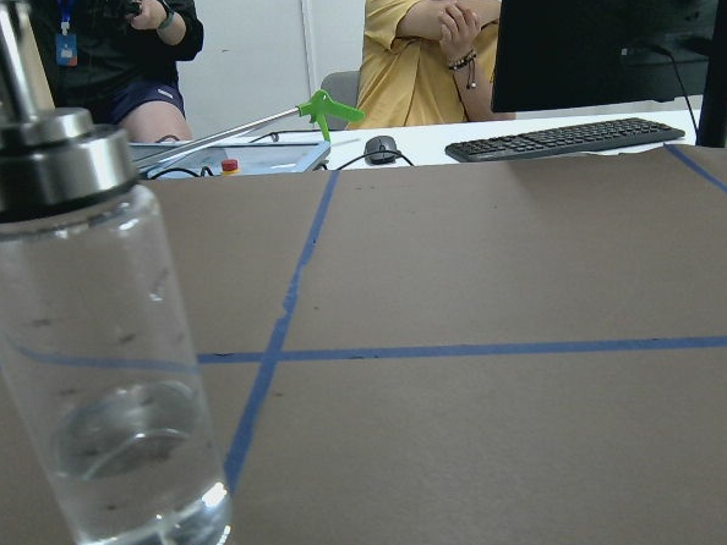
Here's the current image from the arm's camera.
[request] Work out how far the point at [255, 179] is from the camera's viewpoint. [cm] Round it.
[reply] 70 cm.
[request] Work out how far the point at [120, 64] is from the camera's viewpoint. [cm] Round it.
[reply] 162 cm.
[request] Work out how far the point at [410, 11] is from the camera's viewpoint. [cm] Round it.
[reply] 145 cm.
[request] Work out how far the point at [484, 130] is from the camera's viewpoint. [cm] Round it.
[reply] 127 cm.
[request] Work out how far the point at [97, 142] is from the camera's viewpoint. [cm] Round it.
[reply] 16 cm.
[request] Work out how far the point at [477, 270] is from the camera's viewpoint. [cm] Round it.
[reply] 44 cm.
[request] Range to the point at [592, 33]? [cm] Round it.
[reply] 74 cm.
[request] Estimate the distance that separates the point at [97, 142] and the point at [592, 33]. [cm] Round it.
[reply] 75 cm.
